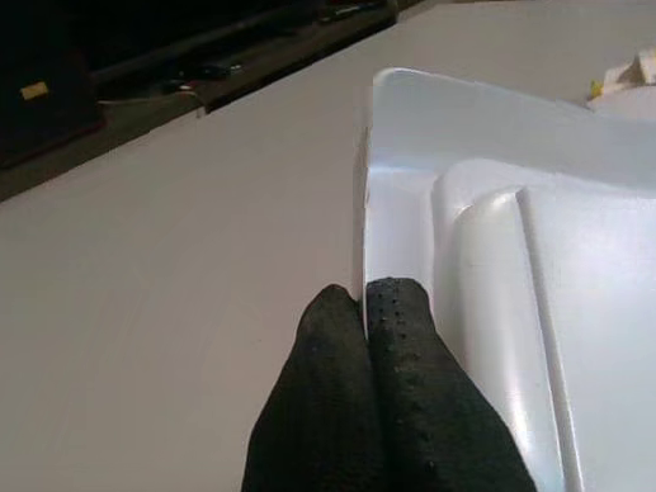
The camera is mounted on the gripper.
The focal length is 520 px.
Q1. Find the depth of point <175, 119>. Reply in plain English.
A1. From the viewpoint of this photo, point <175, 119> is 1109 mm away.

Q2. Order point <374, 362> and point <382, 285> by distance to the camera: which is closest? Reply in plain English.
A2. In this photo, of point <374, 362> and point <382, 285>, the one closer to the camera is point <374, 362>.

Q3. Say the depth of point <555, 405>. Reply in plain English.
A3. Looking through the camera, point <555, 405> is about 93 mm away.

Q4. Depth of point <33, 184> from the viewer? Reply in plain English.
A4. Along the camera's viewing axis, point <33, 184> is 896 mm out.

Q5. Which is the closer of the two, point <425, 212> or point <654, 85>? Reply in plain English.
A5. Measured from the camera, the closer of point <425, 212> and point <654, 85> is point <425, 212>.

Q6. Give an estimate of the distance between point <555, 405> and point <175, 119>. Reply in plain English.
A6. The real-world distance between point <555, 405> and point <175, 119> is approximately 1119 mm.

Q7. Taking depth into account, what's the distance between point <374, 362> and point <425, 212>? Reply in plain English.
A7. The segment joining point <374, 362> and point <425, 212> has a length of 67 mm.

